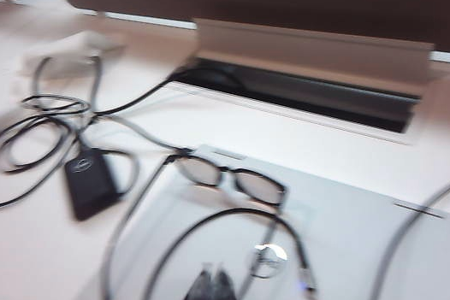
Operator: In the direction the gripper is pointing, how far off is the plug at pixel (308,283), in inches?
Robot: 5.8 in
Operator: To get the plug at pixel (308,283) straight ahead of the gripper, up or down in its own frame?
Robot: down
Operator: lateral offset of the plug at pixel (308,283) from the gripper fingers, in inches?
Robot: right 2.3 in
